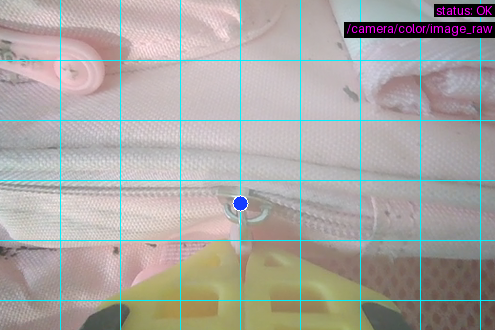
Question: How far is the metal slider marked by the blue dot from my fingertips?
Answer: Looks like 0.7 in.

